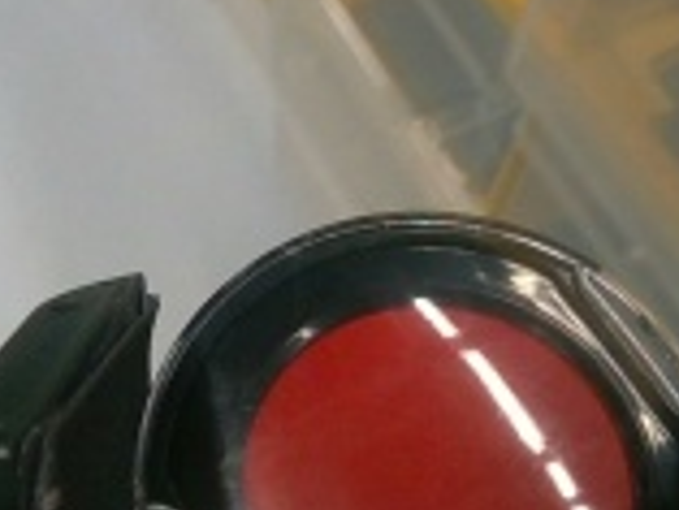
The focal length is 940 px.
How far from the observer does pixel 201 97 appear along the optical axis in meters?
0.38

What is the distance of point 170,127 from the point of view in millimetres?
366

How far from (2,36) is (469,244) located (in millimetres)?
335

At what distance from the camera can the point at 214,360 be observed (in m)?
0.09

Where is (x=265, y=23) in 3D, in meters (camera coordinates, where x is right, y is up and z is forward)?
(-0.012, 0.036, 0.149)

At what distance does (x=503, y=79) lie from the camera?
260mm

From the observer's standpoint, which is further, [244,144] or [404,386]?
[244,144]

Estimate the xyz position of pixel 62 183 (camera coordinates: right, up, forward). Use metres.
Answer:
(-0.103, 0.026, 0.350)

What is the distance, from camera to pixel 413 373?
8.6 centimetres

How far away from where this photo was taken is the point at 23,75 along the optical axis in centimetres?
37.2

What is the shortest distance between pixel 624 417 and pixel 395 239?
0.089 ft

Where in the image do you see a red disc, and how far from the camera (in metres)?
(430, 499), 0.080 metres

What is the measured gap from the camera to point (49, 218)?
34.2 centimetres

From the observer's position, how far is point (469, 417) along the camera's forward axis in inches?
3.28

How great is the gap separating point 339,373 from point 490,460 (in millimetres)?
16

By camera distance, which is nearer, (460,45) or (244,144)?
(460,45)

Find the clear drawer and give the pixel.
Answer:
(629, 101)

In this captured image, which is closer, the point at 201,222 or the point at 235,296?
the point at 235,296

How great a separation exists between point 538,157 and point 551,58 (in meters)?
0.04
